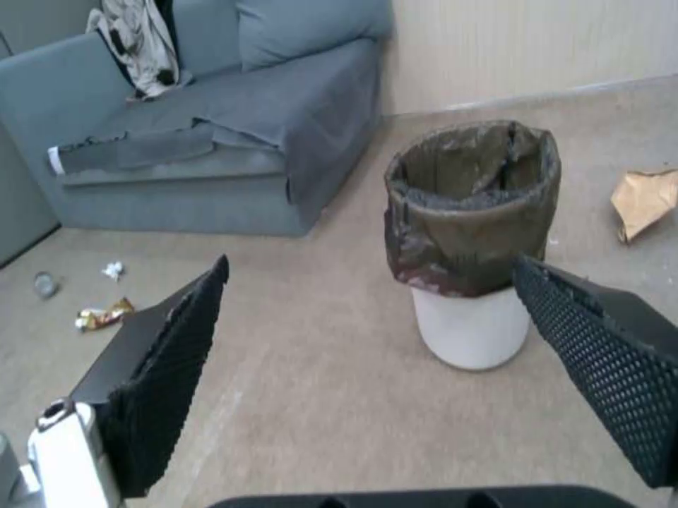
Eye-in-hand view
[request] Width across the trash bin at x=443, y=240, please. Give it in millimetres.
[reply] It's about 222 millimetres across.
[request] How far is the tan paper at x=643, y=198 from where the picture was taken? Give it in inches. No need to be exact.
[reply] The depth is 28 inches.
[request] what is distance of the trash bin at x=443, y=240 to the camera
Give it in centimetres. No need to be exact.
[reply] Its depth is about 46 centimetres.
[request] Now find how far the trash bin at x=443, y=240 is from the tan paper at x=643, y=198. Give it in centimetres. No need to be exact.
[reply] About 55 centimetres, straight-line.
